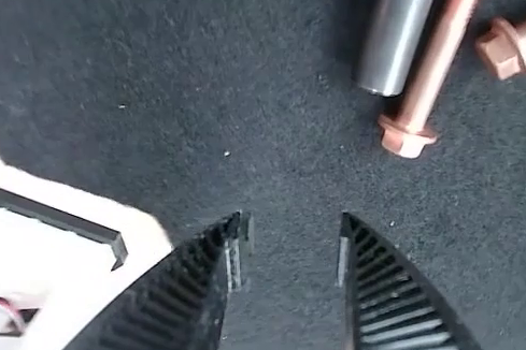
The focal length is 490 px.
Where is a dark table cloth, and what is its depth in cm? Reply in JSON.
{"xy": [93, 31], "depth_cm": 18.0}
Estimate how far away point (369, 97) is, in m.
0.190
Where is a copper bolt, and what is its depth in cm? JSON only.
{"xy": [445, 43], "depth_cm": 17.3}
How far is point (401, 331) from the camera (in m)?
0.090
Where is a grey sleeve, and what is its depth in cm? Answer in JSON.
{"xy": [395, 35], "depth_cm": 16.7}
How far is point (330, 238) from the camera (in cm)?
22.5
